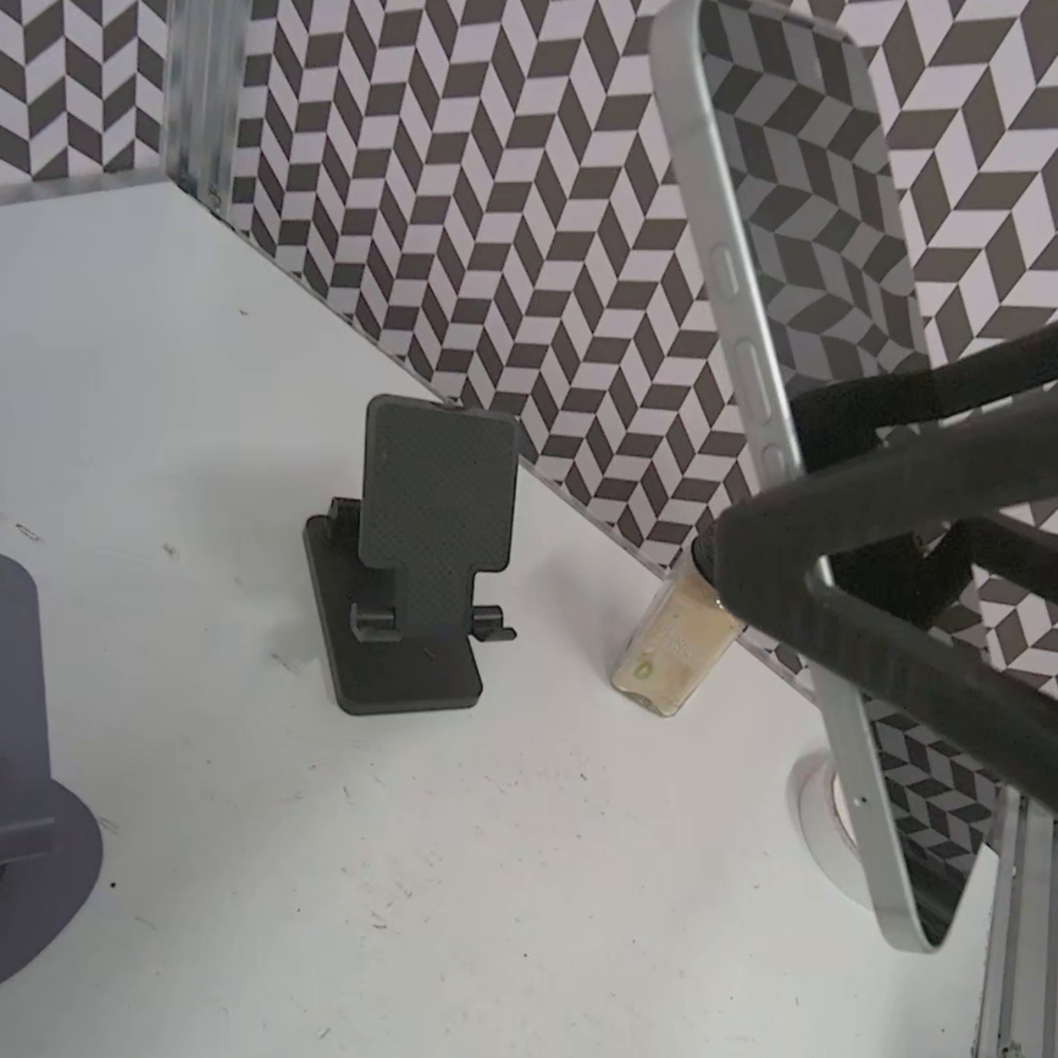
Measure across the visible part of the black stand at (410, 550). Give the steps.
Real size ≈ 13.8 cm
Edge pixels: (409, 712), (411, 400)
Size in the image = √((411 − 409)² + (712 − 400)²) = 312 px
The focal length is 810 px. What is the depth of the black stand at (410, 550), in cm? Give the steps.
Depth = focal length × real size / size in the image = 810 × 13.8 / 312 = 35.8 cm
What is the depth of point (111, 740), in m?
0.324
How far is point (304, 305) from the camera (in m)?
0.547
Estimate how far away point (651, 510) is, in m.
0.611
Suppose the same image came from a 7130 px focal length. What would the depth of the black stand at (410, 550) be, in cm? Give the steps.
Depth = focal length × real size / size in the image = 7130 × 13.8 / 312 = 315.4 cm
